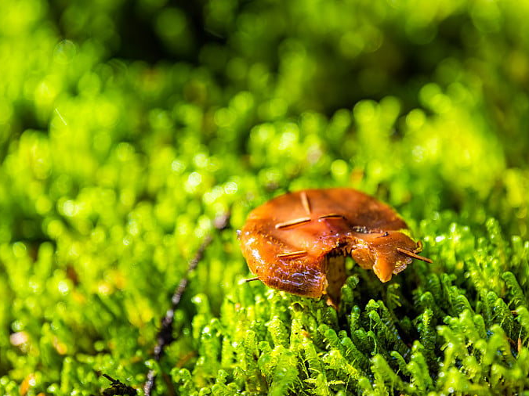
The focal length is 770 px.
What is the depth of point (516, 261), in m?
0.219
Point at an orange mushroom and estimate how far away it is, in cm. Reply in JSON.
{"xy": [324, 240], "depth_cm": 20.4}
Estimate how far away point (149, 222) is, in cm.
25.6
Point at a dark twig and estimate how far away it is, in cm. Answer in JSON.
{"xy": [176, 300], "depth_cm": 23.1}
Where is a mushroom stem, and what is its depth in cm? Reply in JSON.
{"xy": [335, 278], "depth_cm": 21.4}
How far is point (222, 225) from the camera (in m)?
0.248
